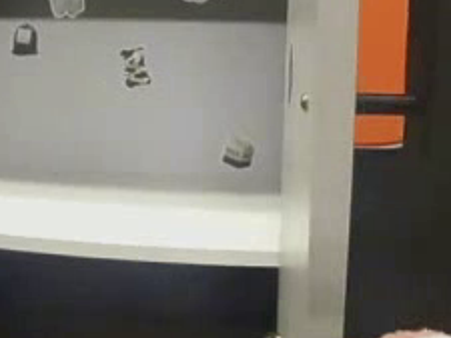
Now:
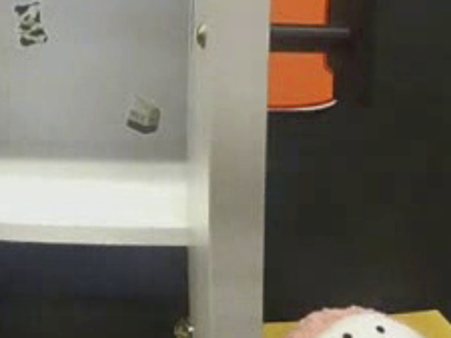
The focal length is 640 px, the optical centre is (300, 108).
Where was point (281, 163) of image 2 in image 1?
[365, 195]
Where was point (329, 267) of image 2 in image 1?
[412, 294]
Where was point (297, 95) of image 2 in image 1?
[381, 133]
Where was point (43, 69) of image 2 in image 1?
[145, 107]
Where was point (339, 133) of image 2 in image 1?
[421, 168]
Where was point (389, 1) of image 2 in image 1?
out of view
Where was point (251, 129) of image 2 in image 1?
[336, 173]
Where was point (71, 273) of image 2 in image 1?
[166, 292]
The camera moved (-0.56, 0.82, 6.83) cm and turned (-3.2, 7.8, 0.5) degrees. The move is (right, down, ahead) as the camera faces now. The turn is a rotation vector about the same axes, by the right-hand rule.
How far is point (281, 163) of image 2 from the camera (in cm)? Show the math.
In image 1: (365, 195)
Lens distortion: too large to triangulate
Depth by eye ≈ 94.7 cm
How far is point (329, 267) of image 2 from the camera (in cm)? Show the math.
In image 1: (412, 294)
Lens distortion: too large to triangulate
Depth by eye ≈ 98.1 cm
